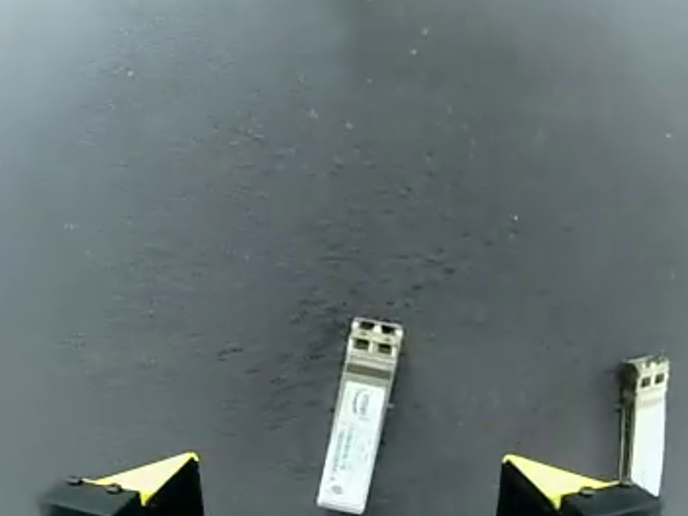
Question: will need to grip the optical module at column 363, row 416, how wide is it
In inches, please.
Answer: ~0.5 inches

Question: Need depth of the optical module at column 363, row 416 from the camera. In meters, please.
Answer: ~0.112 meters

